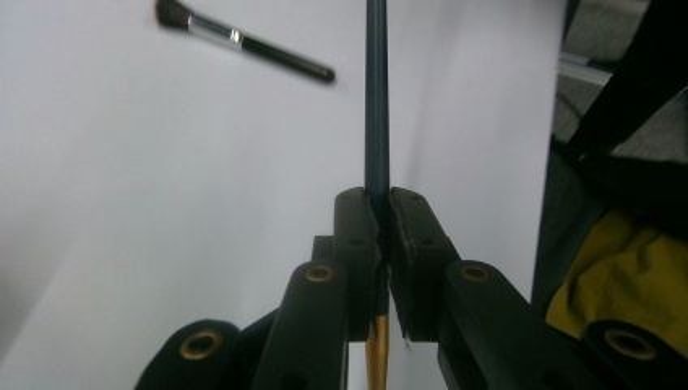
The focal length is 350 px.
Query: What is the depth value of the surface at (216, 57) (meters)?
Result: 0.266 m
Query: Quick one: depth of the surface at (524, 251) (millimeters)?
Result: 227 mm
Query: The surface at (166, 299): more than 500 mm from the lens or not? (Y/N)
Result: N
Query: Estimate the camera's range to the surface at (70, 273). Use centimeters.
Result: 20.0 cm
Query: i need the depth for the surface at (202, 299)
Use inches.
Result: 7.9 in
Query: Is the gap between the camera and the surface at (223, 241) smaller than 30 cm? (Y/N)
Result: Y
